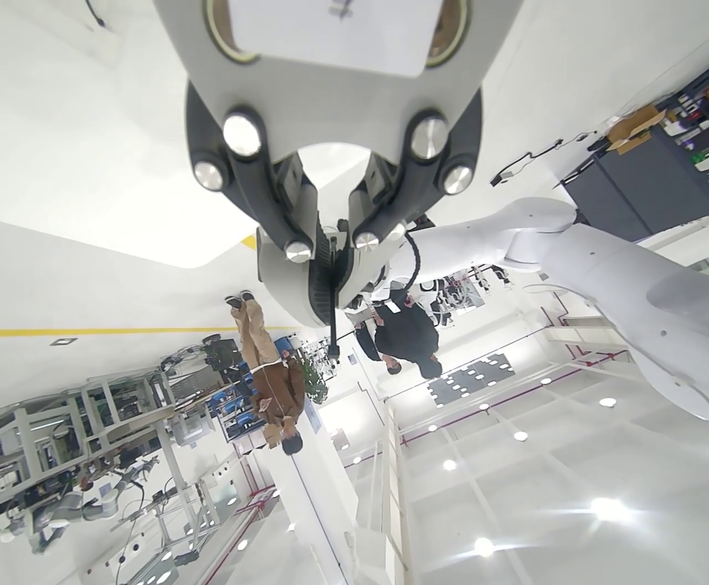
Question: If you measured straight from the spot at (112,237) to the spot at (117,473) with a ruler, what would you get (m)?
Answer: 4.38 m

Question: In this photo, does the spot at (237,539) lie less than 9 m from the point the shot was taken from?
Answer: yes

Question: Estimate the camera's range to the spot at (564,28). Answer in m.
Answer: 1.39 m

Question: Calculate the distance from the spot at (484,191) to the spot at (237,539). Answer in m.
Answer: 8.63 m

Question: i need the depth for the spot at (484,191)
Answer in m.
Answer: 3.18 m

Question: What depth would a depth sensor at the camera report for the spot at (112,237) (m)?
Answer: 0.47 m

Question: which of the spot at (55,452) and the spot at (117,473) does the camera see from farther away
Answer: the spot at (117,473)

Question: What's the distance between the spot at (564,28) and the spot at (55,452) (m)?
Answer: 5.59 m

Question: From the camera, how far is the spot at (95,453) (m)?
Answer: 2.84 m

